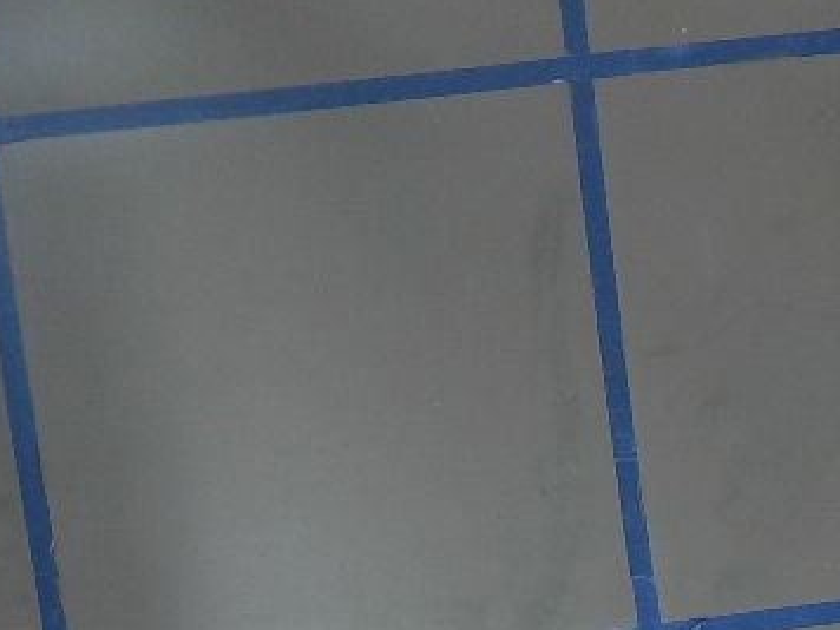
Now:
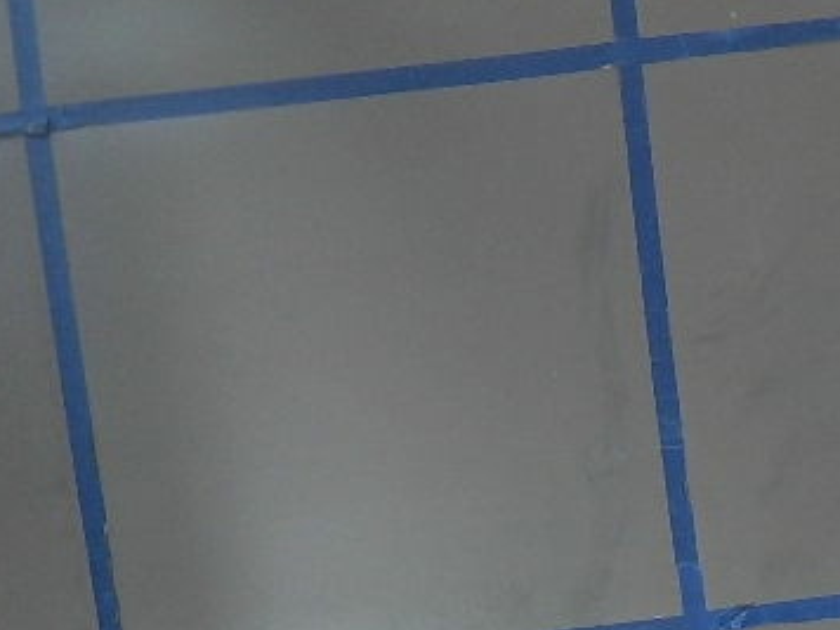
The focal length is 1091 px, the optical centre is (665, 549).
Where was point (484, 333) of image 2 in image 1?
[436, 347]
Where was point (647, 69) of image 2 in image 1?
[598, 84]
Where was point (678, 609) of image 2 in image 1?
[633, 622]
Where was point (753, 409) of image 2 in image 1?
[706, 422]
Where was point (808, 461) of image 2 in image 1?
[760, 474]
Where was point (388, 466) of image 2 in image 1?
[339, 480]
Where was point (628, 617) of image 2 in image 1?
out of view
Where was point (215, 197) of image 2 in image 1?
[163, 210]
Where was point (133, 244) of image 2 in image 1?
[78, 258]
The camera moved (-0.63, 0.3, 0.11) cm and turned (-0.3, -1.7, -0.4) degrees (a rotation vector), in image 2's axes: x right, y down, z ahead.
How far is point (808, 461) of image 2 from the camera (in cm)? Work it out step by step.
Same point in image 1: (760, 474)
Lens distortion: small
With the camera's turn undone = (760, 474) rotated by (0.3, 1.7, 0.4) degrees = (793, 469)
Disparity in x = 793 - 808 = -15 px
Pixels from centre = 793 - 665 = 128 px
Depth = (focal length * move right - pixels from centre * move ahead) / disparity = (1091 * (-0.63) - 128 * 0.11) / (-15) = (-687.33 - 14.08) / (-15) = -701.41 / (-15) = 46.8 cm
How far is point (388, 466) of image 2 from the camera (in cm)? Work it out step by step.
Same point in image 1: (339, 480)
Lens distortion: small
With the camera's turn undone = (339, 480) rotated by (0.3, 1.7, 0.4) degrees = (374, 473)
Disparity in x = 374 - 388 = -14 px
Pixels from centre = 374 - 665 = -291 px
Depth = (focal length * move right - pixels from centre * move ahead) / disparity = (1091 * (-0.63) - (-291) * 0.11) / (-14) = (-687.33 - (-32.01)) / (-14) = -655.32 / (-14) = 46.8 cm
